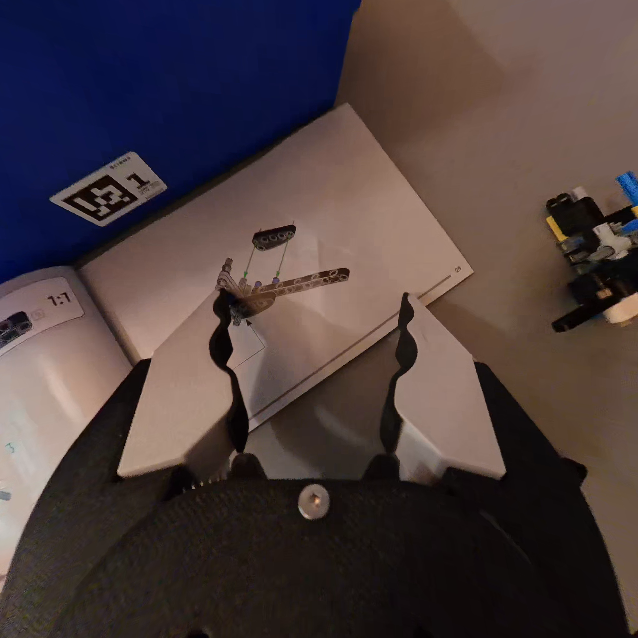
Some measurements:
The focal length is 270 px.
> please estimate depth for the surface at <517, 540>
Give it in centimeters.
4.9 centimeters.
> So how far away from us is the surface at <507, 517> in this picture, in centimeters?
5.2 centimeters.
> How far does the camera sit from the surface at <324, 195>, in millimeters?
158 millimeters.
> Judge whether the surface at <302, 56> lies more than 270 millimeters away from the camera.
No.
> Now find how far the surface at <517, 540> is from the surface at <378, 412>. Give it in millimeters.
101 millimeters.
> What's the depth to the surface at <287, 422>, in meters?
0.147 meters.
